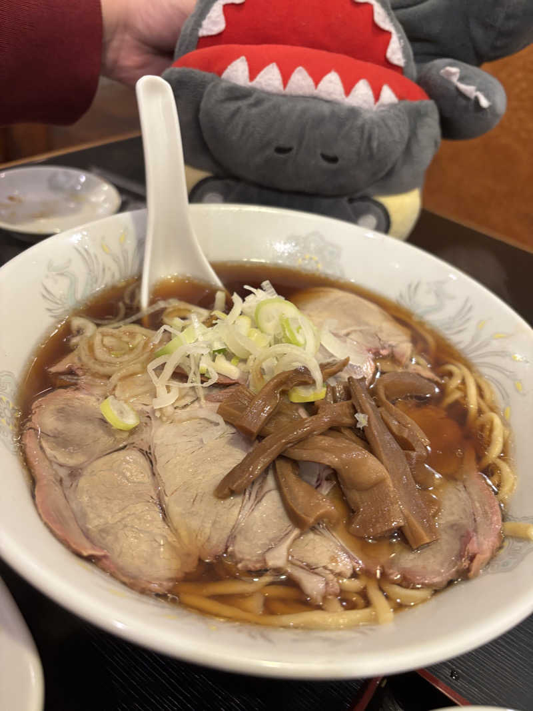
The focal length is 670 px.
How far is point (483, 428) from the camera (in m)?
0.299
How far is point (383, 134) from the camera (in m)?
0.337
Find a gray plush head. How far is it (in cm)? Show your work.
Pixel: (302, 137)
Endpoints: (180, 120), (432, 156)
Size in the image = √((432 − 180)² + (156 − 120)²) = 255 px
True size ≈ 13.0 cm
Depth = focal length × true size / size in the image = 670 × 13.0 / 255 = 34.2 cm
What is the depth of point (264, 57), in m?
0.334
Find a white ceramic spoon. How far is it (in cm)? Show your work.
Pixel: (167, 192)
Endpoints: (154, 76), (176, 273)
Size in the image = √((176 − 154)² + (273 − 76)²) = 198 px
True size ≈ 9.9 cm
Depth = focal length × true size / size in the image = 670 × 9.9 / 198 = 33.5 cm
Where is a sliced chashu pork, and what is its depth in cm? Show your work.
Pixel: (98, 490)
Endpoints: (40, 398), (162, 590)
Size in the image = √((162 − 40)² + (590 − 398)²) = 227 px
True size ≈ 8.3 cm
Depth = focal length × true size / size in the image = 670 × 8.3 / 227 = 24.5 cm
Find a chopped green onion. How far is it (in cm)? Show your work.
Pixel: (274, 314)
Endpoints: (256, 324), (293, 304)
Size in the image = √((293 − 256)² + (324 − 304)²) = 42 px
True size ≈ 1.9 cm
Depth = focal length × true size / size in the image = 670 × 1.9 / 42 = 30.3 cm
